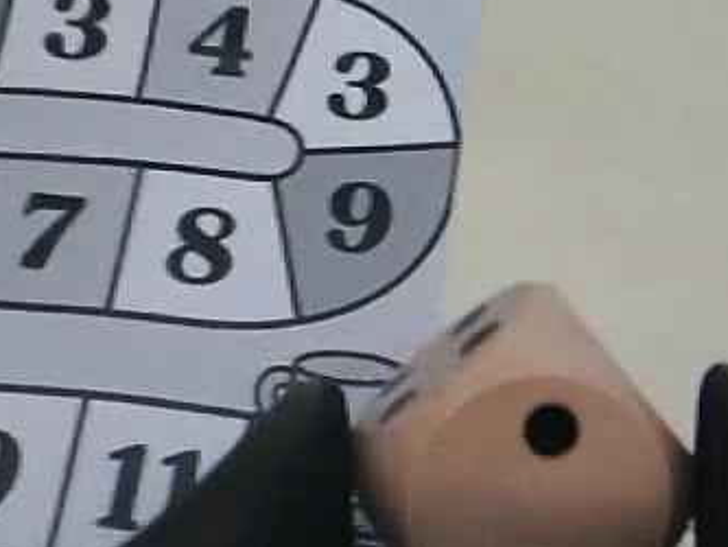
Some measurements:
The z-distance from the camera to point (711, 132) is 32 cm.
Straight-line distance, point (696, 117) to point (191, 106): 16 cm.
The image puts point (696, 117) at a depth of 32 cm.
The distance separating point (711, 132) and point (357, 408) is roughly 14 cm.
From the lens, point (36, 377) is about 32 cm away.
